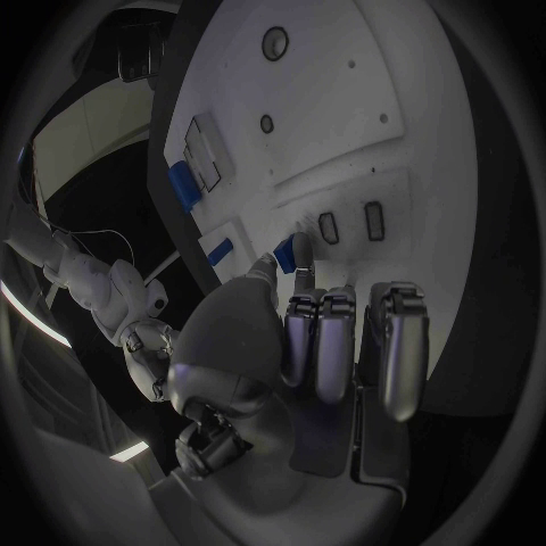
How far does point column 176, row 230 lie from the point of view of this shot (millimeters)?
Point column 176, row 230 sits about 421 mm away.

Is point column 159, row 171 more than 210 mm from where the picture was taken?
Yes.

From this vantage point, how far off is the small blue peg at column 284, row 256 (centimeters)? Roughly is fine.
That's 13 cm.

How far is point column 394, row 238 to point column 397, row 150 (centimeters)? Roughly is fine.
The distance is about 5 cm.

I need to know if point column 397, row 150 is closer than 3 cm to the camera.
No.

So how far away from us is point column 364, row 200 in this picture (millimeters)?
Roughly 91 mm.

